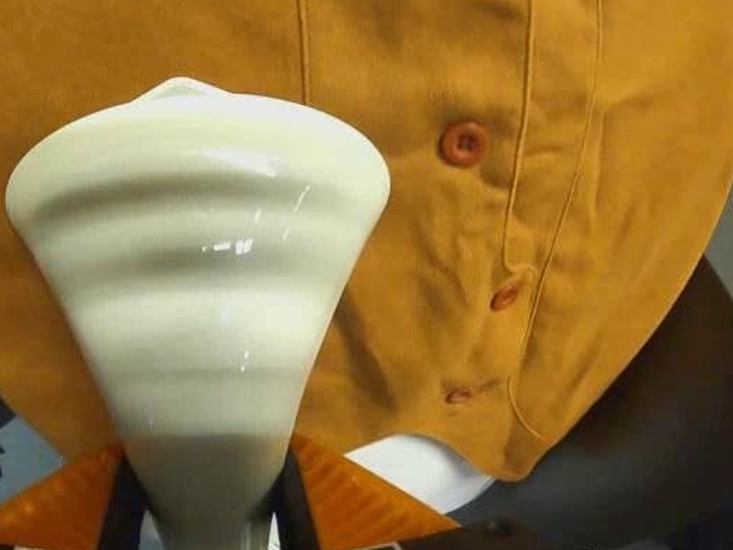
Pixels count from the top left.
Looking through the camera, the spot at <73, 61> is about 0.08 meters away.
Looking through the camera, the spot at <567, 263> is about 0.18 meters away.
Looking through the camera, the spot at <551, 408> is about 0.25 meters away.
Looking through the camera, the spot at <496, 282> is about 0.18 meters away.
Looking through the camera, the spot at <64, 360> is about 0.14 meters away.
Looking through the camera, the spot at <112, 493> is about 0.09 meters away.
